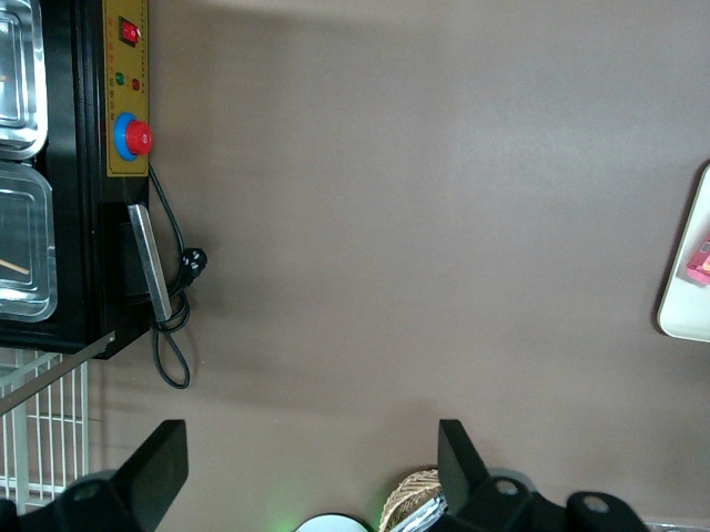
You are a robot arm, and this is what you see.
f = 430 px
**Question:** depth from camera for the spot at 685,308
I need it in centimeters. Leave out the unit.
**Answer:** 59.6

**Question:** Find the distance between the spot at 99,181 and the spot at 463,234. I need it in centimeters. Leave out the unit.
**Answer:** 44.6

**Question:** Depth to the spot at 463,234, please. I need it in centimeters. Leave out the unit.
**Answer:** 58.8

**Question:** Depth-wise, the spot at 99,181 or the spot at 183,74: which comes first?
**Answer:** spot at 99,181

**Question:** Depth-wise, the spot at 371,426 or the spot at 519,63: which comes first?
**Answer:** spot at 519,63

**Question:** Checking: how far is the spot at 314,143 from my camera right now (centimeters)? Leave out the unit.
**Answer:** 56.8

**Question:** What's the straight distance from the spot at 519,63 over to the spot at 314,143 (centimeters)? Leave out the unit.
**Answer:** 27.8

